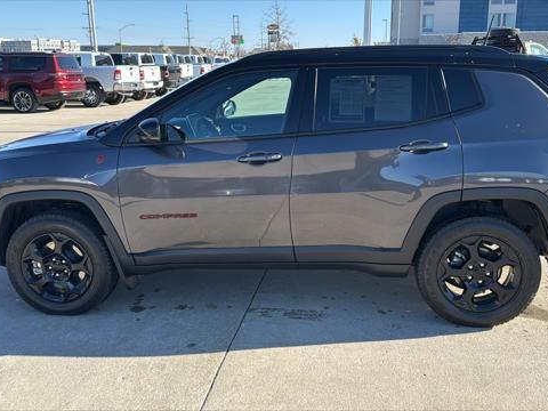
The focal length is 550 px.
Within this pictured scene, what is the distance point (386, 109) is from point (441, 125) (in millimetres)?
356

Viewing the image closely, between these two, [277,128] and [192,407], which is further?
[277,128]

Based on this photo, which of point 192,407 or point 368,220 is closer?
point 192,407

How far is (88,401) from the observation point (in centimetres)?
294

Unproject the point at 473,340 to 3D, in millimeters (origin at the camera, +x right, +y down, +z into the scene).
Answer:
(1255, 853, 3393)

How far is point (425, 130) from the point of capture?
3349 millimetres

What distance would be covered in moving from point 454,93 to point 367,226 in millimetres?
1010

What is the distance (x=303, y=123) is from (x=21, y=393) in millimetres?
2237

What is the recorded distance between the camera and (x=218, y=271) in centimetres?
464

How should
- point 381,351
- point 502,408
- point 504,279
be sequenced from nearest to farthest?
1. point 502,408
2. point 381,351
3. point 504,279

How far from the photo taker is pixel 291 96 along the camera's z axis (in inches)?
141

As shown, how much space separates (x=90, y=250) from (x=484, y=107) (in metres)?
2.74

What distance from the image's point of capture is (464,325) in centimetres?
357

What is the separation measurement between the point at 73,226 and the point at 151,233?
531mm

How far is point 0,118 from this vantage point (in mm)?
17651

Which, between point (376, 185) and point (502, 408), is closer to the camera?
point (502, 408)

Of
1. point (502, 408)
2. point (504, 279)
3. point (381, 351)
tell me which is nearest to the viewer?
point (502, 408)

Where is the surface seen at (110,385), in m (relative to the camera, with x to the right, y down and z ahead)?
(-0.90, 0.99, 3.07)

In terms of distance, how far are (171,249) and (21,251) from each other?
3.46 feet

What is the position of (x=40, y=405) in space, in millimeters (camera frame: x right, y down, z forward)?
(-1217, 1046, 2915)

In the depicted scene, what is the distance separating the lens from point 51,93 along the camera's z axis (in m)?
18.6

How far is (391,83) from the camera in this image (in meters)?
3.47

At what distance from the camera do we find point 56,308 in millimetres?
3893
